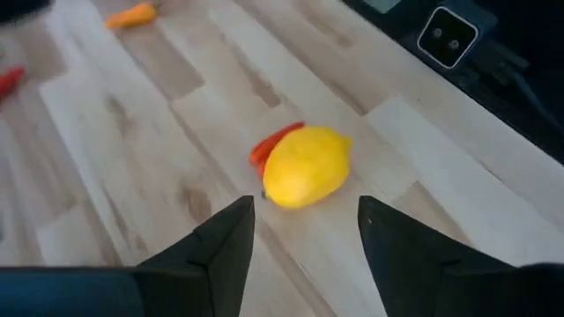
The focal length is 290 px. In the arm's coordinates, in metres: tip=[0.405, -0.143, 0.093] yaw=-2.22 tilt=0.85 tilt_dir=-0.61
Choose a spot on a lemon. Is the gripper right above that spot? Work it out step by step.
Lemon: at (307, 165)
Where the gripper would land: (306, 258)
Offset right in the image ≈ 0.003 m
Offset up in the image ≈ 0.050 m
Image right, in the arm's axes = (cos(yaw), sin(yaw)) = (cos(-2.22), sin(-2.22)) = (-0.605, -0.797)
Image up, in the arm's axes = (-sin(yaw), cos(yaw)) = (0.797, -0.605)
Move = offset right · image right + offset up · image up = 0.003 · (-0.605, -0.797) + 0.050 · (0.797, -0.605) = (0.038, -0.033) m
New position = tip + move = (0.405, -0.143) + (0.038, -0.033) = (0.443, -0.176) m
Length of the move = √(0.038² + (-0.033)²) = 0.050 m
Lined up (within 0.02 m)? 0.050 ≥ 0.02, so no
